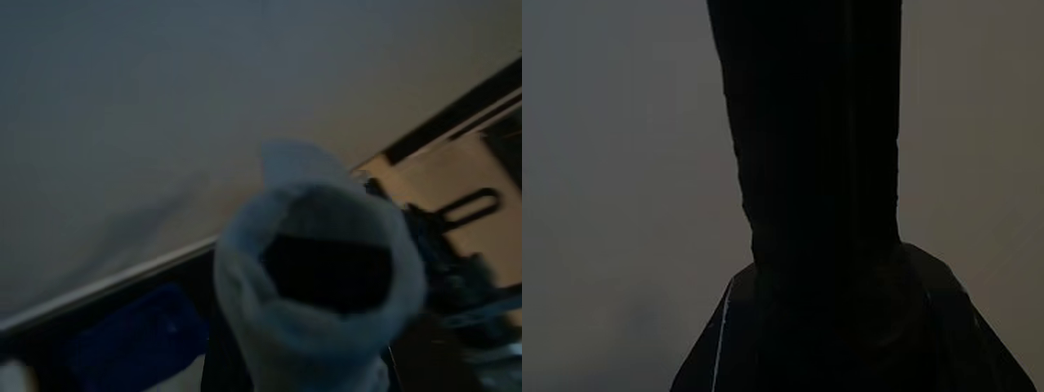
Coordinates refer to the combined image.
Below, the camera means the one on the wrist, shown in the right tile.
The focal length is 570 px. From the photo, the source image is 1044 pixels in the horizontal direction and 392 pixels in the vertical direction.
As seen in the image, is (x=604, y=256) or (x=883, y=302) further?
(x=604, y=256)

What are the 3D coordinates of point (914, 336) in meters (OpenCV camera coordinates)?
(0.016, 0.018, 0.072)

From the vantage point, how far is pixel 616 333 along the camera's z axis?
356mm

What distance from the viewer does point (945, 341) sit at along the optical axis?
74 mm

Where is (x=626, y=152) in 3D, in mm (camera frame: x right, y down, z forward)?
(-79, -22, 286)

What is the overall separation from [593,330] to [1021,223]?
27.0cm

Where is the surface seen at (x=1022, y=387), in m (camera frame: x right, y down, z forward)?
(0.029, 0.023, 0.070)

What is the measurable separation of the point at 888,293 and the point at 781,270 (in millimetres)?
14

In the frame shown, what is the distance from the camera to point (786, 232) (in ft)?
0.209

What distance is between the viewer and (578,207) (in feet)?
0.987

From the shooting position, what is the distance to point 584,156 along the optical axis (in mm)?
285

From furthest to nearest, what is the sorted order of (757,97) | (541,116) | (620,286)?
(620,286)
(541,116)
(757,97)

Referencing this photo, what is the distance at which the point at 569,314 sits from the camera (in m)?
0.342

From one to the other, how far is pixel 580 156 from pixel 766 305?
23.5 cm

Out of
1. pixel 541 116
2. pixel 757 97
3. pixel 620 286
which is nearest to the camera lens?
pixel 757 97

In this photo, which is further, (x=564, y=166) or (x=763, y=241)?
(x=564, y=166)

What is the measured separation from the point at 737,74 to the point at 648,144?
0.237 meters

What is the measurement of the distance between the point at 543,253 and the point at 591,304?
0.045 metres

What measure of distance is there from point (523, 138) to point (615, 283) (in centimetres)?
10.2

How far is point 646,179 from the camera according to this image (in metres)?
0.297

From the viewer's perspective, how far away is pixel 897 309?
71mm

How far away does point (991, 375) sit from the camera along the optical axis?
70 mm
